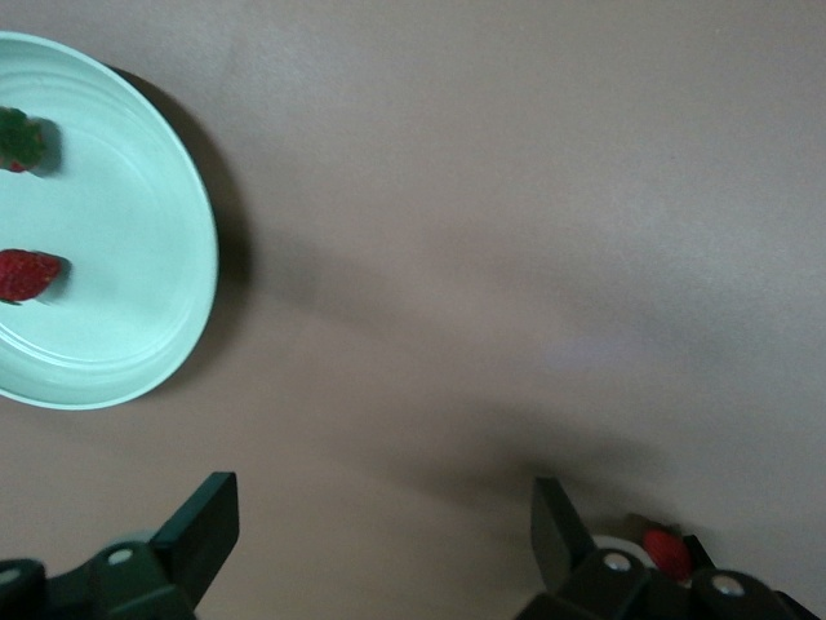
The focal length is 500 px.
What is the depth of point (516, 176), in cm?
26.6
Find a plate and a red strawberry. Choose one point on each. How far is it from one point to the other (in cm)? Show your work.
Plate: pixel (112, 203), depth: about 27.6 cm
Red strawberry: pixel (27, 271), depth: about 27.2 cm
Offset across the image: about 5.9 cm
Depth offset = 27.6 - 27.2 = 0.4 cm
Total distance = sqrt(offset across the image^2 + depth offset^2) = sqrt(5.9^2 + 0.4^2) = 5.9 cm
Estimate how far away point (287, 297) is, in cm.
29.0
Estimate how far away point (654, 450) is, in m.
0.304
